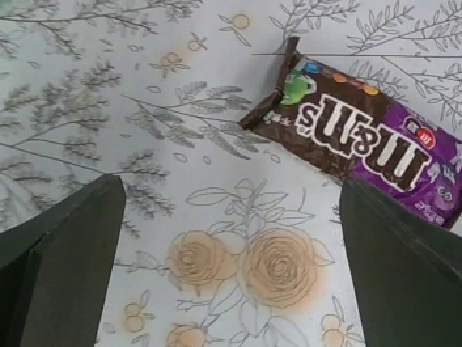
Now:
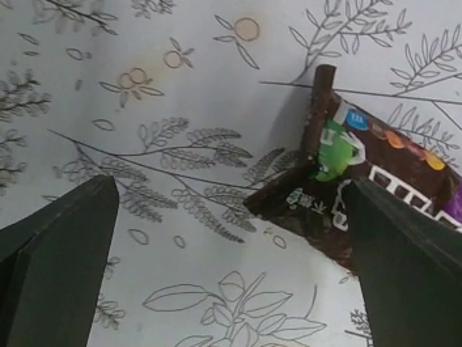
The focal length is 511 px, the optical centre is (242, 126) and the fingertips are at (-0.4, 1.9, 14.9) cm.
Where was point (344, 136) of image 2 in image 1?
[301, 77]
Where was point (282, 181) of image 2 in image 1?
[260, 107]
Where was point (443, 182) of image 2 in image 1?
[379, 104]
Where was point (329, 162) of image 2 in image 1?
[290, 93]
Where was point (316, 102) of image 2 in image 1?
[285, 60]
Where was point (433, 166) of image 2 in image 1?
[369, 93]
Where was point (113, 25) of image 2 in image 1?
[155, 28]
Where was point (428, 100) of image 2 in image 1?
[378, 55]
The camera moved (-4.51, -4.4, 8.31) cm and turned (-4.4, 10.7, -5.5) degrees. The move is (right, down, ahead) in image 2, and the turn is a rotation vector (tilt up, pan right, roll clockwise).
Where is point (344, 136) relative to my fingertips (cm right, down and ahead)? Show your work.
In image 1: (301, 77)
Lens distortion: small
Corrected for the turn = (301, 77) rotated by (4.4, -10.7, 5.5) degrees = (212, 39)
Disparity in x = 212 − 344 = -132 px
Pixels from centre = 212 − 242 = -30 px
Depth = (focal length × move right − pixels from centre × move ahead) / disparity = (511 × (-4.51) − (-30) × 8.31) / (-132) = (-2304.61 − (-249.3)) / (-132) = -2055.31 / (-132) = 15.6 cm
Right of the camera = (x − centre x) × depth / focal length = (344 − 242) × 15.6 / 511 = 3.1 cm
Down from the camera = (y − centre y) × depth / focal length = (136 − 126) × 15.6 / 511 = 0.3 cm
Offset = (right, down, depth) − fingertips = (3.1, 0.3, 15.6) − (-0.4, 1.9, 14.9) = (3.5, -1.6, 0.7) cm
Would the fingertips close on that exact spot? no
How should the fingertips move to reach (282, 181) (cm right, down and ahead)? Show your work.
In image 1: (260, 107)
Lens distortion: small
Corrected for the turn = (260, 107) rotated by (4.4, -10.7, 5.5) degrees = (168, 64)
Disparity in y = 64 − 181 = -117 px
Pixels from centre = 64 − 126 = -62 px
Depth = (focal length × move down − pixels from centre × move ahead) / disparity = (511 × (-4.4) − (-62) × 8.31) / (-117) = (-2248.4 − (-515.22)) / (-117) = -1733.18 / (-117) = 14.8 cm
Right of the camera = (x − centre x) × depth / focal length = (282 − 242) × 14.8 / 511 = 1.2 cm
Down from the camera = (y − centre y) × depth / focal length = (181 − 126) × 14.8 / 511 = 1.6 cm
Offset = (right, down, depth) − fingertips = (1.2, 1.6, 14.8) − (-0.4, 1.9, 14.9) = (1.6, -0.3, -0.1) cm
Would the fingertips close on that exact spot? yes
